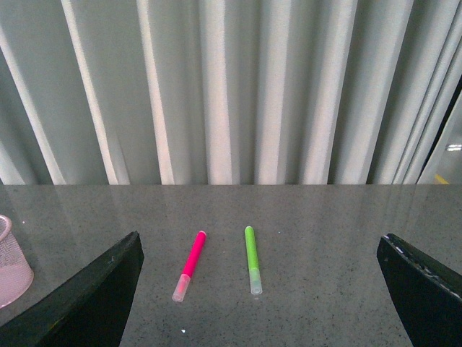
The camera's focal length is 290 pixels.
After a horizontal flip of the image, would the green marker at (253, 258) sit on the left side of the pink pen at (183, 282)?
yes

If I put my fingers on the right side of the green marker at (253, 258), from the camera's view, are they between the green marker at (253, 258) and the pink pen at (183, 282)?
no

